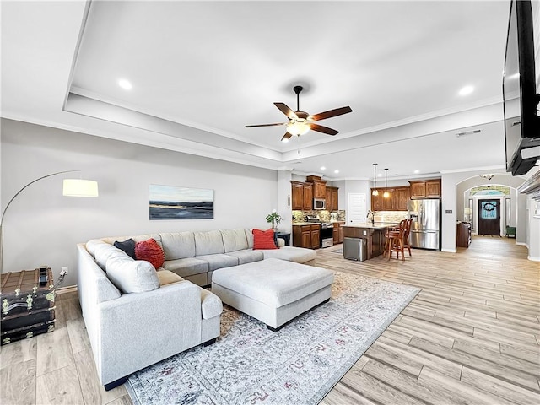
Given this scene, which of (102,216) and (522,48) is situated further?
(102,216)

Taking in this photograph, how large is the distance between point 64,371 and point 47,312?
37.5 inches

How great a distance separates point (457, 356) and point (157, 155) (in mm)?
5199

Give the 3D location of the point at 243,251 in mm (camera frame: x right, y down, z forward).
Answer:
(-564, 1029, 5098)

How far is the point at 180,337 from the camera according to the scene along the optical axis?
2.15 meters

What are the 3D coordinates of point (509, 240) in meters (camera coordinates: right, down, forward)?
(10.38, 1.63, 10.43)

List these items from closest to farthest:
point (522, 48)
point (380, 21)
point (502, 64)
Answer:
point (522, 48), point (380, 21), point (502, 64)

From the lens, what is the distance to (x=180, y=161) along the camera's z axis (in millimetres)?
5012

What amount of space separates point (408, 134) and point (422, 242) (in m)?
5.48

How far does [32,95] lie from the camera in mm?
2723

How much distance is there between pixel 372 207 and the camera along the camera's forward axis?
31.4 ft

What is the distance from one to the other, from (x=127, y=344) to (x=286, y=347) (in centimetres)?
140

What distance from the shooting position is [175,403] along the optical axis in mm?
1676

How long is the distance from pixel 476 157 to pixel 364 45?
5466 millimetres

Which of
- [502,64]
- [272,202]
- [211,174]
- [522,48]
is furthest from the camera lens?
[272,202]

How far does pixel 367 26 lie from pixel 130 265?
9.39 feet

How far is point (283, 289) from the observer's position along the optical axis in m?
2.66

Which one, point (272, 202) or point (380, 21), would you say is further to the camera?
point (272, 202)

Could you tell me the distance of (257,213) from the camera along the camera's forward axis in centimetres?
658

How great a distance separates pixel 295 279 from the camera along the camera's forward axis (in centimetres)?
292

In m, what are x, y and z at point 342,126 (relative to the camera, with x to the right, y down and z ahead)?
(1.30, -1.36, 4.27)

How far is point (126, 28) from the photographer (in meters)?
2.03
